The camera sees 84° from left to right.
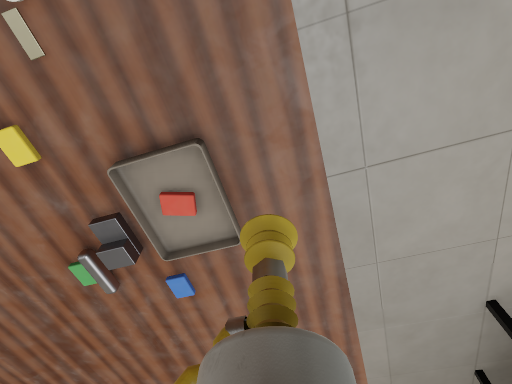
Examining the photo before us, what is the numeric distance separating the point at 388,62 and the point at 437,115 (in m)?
0.307

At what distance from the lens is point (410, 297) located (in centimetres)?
168.8

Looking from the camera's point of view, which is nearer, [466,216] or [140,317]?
[140,317]

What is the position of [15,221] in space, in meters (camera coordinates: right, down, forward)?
(-0.393, 0.048, 0.468)

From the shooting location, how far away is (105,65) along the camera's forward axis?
0.345 m

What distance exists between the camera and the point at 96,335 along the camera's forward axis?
62.8 centimetres

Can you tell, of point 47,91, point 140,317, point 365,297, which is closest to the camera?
point 47,91

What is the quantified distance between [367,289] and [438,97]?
1.083 m

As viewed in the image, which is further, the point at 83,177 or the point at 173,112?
the point at 83,177

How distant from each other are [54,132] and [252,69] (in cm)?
28.1

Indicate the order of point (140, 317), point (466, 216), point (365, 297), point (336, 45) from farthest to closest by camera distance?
point (365, 297)
point (466, 216)
point (336, 45)
point (140, 317)

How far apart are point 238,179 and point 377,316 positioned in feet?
5.762

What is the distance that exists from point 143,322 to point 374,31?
3.664 feet

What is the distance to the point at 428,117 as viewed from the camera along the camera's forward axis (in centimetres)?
113.7

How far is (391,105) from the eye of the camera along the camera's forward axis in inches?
43.86

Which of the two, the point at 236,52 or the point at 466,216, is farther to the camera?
the point at 466,216

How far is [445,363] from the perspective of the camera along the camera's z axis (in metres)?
2.048

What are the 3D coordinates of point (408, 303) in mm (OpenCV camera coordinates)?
(914, 668, 1716)

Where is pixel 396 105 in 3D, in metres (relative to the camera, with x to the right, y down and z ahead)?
(0.547, -0.337, 1.114)

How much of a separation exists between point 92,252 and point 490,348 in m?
2.563

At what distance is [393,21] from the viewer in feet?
3.181

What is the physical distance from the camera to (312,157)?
0.405 metres

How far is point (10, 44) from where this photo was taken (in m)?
0.334
